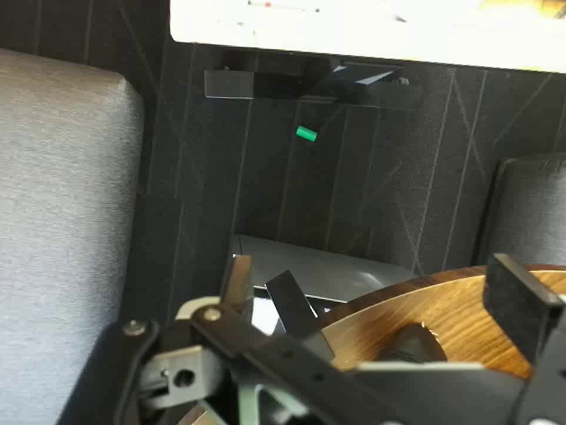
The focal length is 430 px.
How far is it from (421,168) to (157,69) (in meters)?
0.85

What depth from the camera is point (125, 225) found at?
3.379 feet

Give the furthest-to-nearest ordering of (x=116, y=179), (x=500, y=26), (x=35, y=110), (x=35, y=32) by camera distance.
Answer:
(x=35, y=32) > (x=116, y=179) > (x=35, y=110) > (x=500, y=26)

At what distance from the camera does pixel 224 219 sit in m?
1.34

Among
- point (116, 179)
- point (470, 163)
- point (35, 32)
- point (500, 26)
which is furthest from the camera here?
point (470, 163)

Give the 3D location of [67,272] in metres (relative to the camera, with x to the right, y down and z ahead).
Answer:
(-0.462, 0.129, 0.936)

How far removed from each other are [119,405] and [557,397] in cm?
8.0

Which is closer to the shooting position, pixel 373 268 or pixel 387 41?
pixel 387 41

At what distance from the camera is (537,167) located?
45.42 inches

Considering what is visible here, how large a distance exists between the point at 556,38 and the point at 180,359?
632mm

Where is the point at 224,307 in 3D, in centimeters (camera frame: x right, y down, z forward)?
(-1.6, 2.6, 11.9)

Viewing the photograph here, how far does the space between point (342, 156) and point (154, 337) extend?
126.6cm

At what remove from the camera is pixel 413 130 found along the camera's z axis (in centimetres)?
133.8

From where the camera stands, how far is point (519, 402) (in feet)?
0.24

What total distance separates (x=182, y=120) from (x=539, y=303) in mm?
1238

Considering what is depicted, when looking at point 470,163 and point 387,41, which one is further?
point 470,163

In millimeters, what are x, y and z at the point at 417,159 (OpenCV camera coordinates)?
(424, -168, 1356)

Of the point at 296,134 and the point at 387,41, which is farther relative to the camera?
the point at 296,134

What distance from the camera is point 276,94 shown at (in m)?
1.25

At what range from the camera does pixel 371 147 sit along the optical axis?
133.8 centimetres

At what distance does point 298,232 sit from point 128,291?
56.0 cm

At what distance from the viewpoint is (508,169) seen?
132.5 centimetres

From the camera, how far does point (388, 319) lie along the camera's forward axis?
0.33 meters
